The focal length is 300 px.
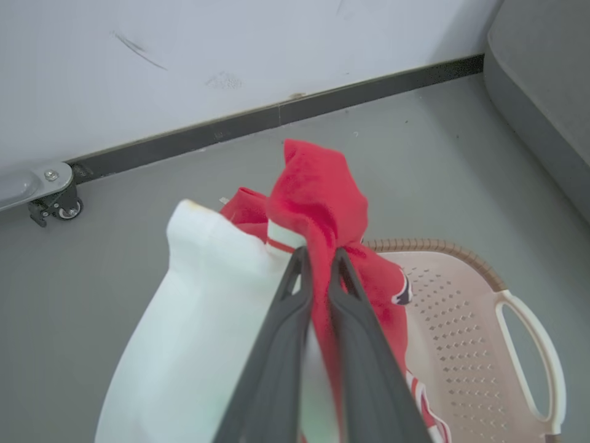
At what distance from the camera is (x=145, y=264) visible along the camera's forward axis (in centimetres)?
43.2

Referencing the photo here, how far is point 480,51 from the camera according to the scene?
0.52 meters

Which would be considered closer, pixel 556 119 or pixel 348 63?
pixel 556 119

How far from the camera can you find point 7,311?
0.41 meters

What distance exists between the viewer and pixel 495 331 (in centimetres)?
25.4

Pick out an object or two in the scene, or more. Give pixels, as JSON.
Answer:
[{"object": "red cloth", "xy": [316, 203]}, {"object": "white panel", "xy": [202, 307]}]

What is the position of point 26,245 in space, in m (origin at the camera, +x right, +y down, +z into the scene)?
(-0.380, 0.034, 0.451)

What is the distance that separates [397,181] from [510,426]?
339mm

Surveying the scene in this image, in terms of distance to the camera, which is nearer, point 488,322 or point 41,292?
point 488,322

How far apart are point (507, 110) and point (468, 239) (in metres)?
0.23

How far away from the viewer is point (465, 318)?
28.9 centimetres

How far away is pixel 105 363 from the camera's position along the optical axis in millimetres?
383

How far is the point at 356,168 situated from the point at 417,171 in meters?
0.10

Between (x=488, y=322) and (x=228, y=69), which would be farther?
(x=228, y=69)

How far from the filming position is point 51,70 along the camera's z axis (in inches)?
13.21

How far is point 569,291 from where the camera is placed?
390mm

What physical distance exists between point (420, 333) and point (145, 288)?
0.36 metres

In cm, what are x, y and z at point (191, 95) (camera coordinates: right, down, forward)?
(-14.2, -17.5, 42.5)
